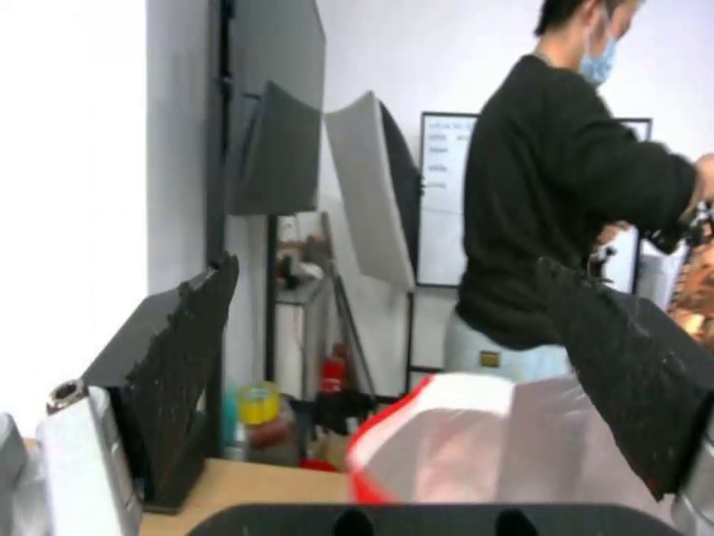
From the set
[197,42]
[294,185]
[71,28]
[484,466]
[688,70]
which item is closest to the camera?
[484,466]

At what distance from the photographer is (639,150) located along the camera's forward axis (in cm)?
79.6

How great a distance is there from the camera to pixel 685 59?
8.239 ft

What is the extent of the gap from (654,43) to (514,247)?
256.3cm

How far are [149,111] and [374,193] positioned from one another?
3.577ft

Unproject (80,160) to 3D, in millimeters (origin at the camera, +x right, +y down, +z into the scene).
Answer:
(-575, -167, 736)

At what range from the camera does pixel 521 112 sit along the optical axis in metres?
0.946

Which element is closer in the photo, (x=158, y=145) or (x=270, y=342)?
(x=158, y=145)

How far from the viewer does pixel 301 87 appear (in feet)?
3.802

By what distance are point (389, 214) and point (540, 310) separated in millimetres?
830

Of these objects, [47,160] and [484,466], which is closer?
[484,466]

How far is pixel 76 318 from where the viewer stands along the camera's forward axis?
0.767 m

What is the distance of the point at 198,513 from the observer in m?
0.647

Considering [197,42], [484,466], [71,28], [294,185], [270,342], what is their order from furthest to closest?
1. [270,342]
2. [294,185]
3. [197,42]
4. [71,28]
5. [484,466]

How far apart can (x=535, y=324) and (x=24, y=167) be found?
1.216 metres

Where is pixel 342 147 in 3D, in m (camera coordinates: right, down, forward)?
(-0.082, -0.455, 1.807)

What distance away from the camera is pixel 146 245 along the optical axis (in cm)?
76.8

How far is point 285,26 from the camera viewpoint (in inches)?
38.12

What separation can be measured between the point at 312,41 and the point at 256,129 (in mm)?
554

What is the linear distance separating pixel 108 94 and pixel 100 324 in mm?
360

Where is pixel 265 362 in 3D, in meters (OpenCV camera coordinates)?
(-0.380, 0.288, 1.463)

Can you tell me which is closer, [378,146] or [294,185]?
[294,185]

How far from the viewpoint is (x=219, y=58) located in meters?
0.821
